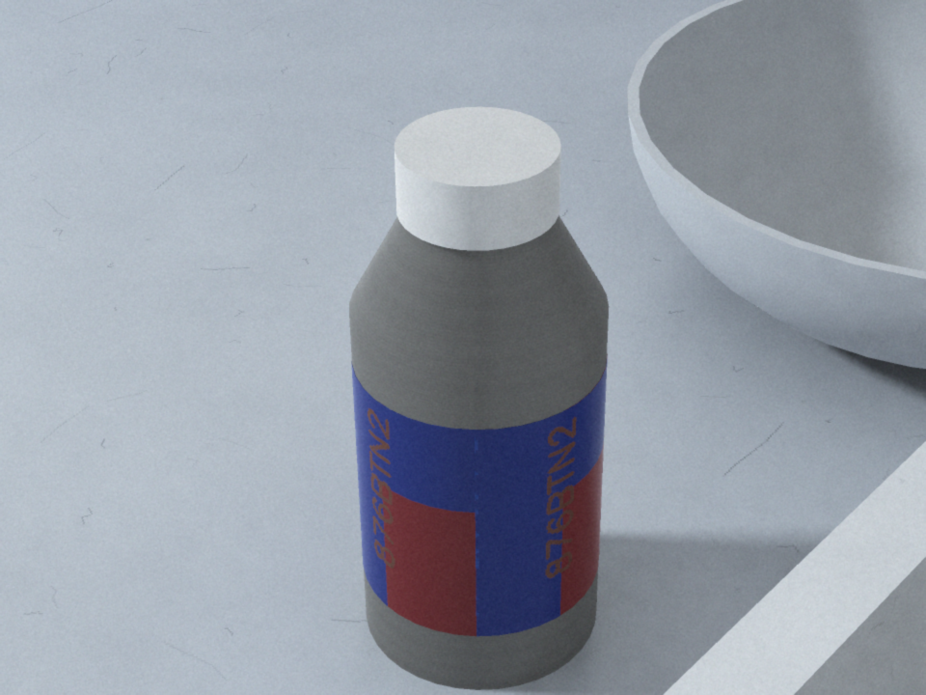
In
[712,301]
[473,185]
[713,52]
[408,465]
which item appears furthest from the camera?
[713,52]

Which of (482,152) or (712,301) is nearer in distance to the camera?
(482,152)

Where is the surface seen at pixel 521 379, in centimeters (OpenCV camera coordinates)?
(1.0, 0.6, 32.6)

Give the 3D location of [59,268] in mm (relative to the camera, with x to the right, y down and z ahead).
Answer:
(-112, -22, 504)

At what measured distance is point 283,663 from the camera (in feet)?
1.233

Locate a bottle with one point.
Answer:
(479, 408)

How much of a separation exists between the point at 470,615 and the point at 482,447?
42 mm

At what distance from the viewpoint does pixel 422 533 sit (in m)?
0.349

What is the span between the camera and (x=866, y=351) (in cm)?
43.3

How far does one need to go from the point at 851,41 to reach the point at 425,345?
260 millimetres

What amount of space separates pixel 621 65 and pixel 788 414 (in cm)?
19.7

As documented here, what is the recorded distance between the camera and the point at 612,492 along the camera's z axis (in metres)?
0.420

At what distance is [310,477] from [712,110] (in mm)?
171

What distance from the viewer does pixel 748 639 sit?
0.687ft

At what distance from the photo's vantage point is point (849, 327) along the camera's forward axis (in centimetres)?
41.9

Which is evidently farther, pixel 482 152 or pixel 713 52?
pixel 713 52

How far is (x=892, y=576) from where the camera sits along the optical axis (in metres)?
0.218

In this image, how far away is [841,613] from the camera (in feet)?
0.698
